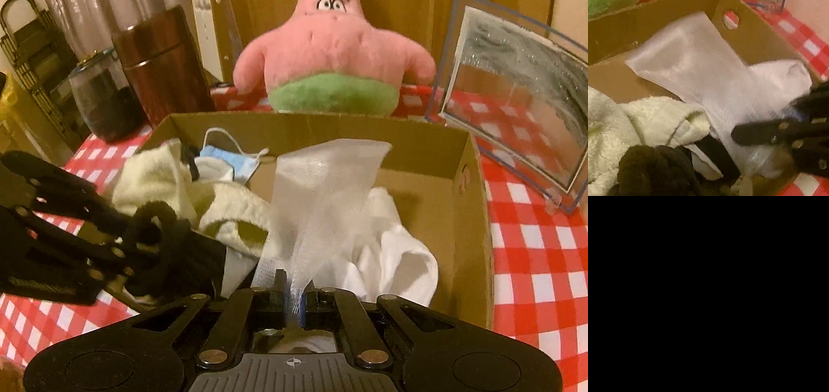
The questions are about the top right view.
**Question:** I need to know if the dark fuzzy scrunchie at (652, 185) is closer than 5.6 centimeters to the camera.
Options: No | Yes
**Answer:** No

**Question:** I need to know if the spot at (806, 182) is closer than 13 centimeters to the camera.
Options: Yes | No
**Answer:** No

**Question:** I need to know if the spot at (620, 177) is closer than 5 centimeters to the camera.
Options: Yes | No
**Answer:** No

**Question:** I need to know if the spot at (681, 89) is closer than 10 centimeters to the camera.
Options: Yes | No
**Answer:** No

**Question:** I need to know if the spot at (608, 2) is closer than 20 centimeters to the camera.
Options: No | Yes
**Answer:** No

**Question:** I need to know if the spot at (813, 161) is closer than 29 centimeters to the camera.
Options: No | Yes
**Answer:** Yes

